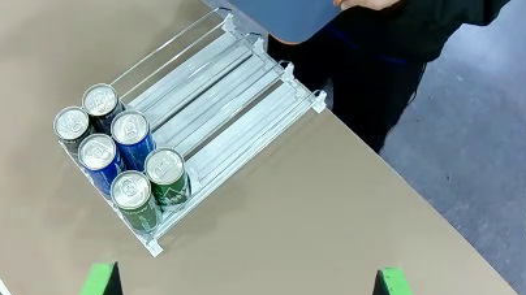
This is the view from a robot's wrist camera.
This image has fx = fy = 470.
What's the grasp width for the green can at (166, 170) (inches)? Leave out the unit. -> 1.8
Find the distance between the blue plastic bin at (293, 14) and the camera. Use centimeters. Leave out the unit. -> 54.9
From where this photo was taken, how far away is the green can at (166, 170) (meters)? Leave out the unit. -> 0.591
